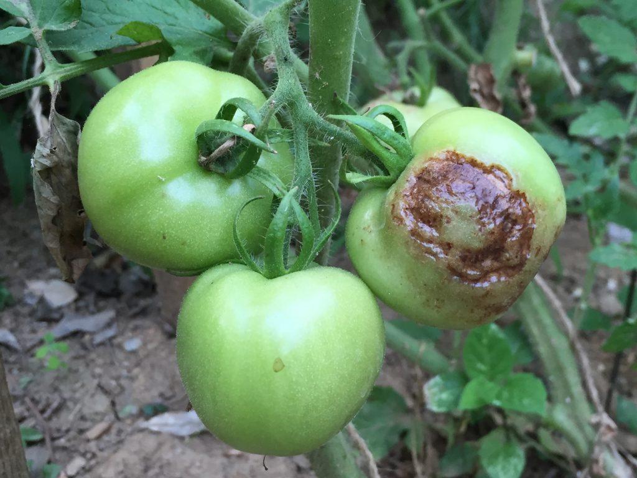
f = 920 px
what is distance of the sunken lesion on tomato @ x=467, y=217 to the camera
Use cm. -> About 25.6 cm.
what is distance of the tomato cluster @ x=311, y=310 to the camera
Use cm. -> About 25.0 cm.
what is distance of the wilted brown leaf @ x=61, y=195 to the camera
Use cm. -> About 28.7 cm.
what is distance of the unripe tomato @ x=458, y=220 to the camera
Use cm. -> About 25.7 cm.
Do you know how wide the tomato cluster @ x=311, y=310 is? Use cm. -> Something like 12.9 cm.
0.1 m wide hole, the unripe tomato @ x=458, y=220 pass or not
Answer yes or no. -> yes
